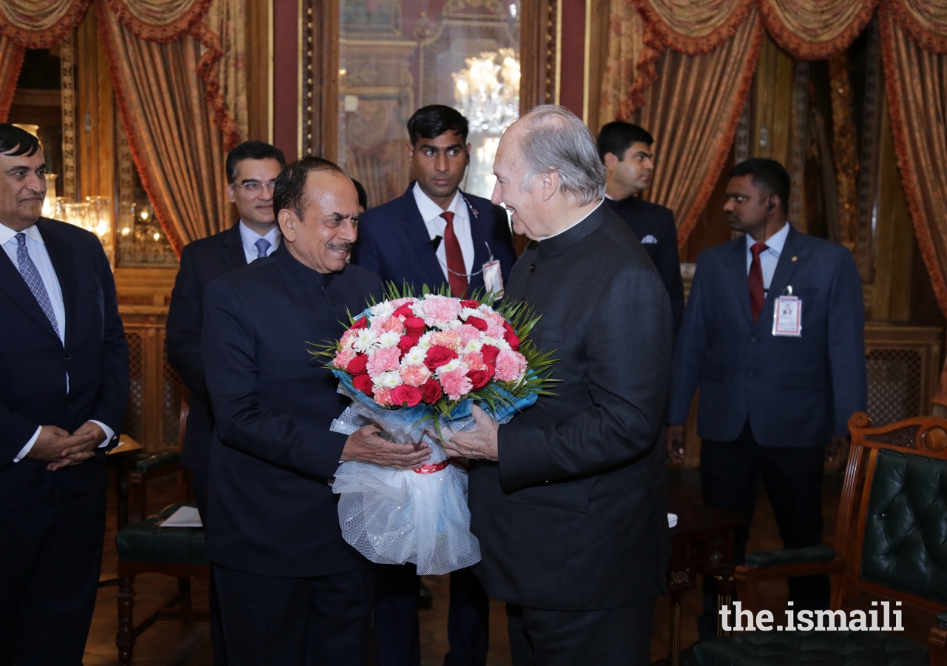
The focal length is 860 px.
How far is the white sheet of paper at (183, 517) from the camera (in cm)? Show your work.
Edge pixels: (160, 524), (202, 524)
Actual size ≈ 17.7 cm
Apparent size = 202 − 160 = 42 px
Depth = focal length × actual size / apparent size = 860 × 17.7 / 42 = 362.4 cm
